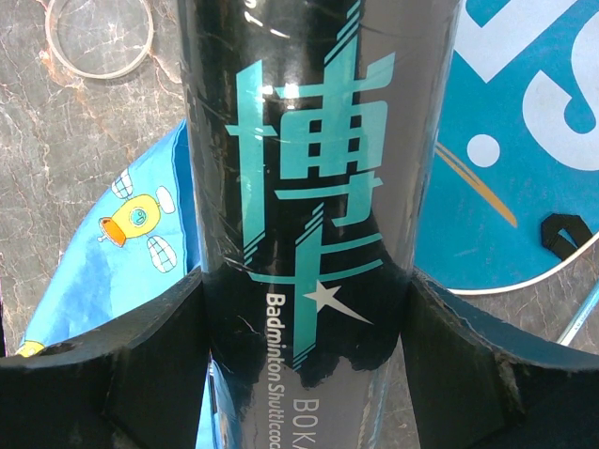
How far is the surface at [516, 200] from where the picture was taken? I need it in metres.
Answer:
Around 0.247 metres
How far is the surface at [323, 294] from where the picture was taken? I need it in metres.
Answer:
Around 0.097 metres
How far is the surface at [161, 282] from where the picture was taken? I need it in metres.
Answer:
Around 0.232 metres
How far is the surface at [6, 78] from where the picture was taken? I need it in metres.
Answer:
Around 0.266 metres
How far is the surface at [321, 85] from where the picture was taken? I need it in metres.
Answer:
Around 0.074 metres
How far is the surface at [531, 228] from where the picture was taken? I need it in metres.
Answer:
Around 0.245 metres
